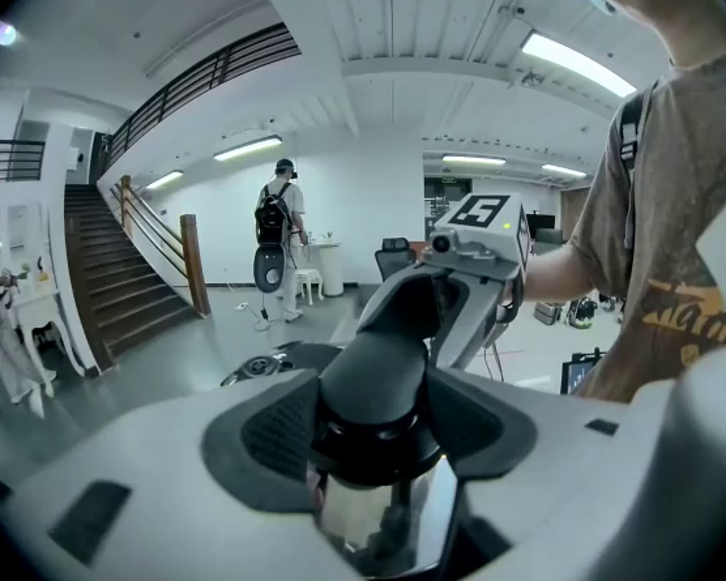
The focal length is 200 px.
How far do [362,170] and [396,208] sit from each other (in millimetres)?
777

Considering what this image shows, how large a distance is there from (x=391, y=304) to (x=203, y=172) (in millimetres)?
4682

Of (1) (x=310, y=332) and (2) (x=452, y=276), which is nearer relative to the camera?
(2) (x=452, y=276)

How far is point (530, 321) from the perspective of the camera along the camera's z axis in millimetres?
2080

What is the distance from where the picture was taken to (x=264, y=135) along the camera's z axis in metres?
2.386

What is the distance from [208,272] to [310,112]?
349.4 centimetres

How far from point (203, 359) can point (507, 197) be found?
2004 millimetres

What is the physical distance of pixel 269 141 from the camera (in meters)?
2.099

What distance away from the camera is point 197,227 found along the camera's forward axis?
3166mm

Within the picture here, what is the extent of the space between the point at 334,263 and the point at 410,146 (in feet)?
6.870

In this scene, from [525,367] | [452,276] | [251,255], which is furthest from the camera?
[251,255]

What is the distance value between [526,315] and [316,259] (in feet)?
10.248

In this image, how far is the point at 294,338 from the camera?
1.729 meters

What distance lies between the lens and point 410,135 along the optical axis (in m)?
2.387

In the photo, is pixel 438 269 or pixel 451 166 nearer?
pixel 438 269

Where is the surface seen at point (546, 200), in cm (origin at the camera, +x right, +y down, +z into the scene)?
(536.7, -254.0, 405.8)

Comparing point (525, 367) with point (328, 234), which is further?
point (328, 234)

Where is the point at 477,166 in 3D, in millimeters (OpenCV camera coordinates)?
(2635, -2833, 3601)

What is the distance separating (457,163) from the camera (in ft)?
11.664

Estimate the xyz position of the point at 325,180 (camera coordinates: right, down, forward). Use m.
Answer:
(-0.585, -1.679, 2.726)

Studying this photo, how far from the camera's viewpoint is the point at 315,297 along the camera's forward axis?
2833mm

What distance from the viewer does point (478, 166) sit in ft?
11.778

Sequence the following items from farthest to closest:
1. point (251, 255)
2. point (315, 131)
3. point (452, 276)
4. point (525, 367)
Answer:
point (251, 255), point (315, 131), point (525, 367), point (452, 276)
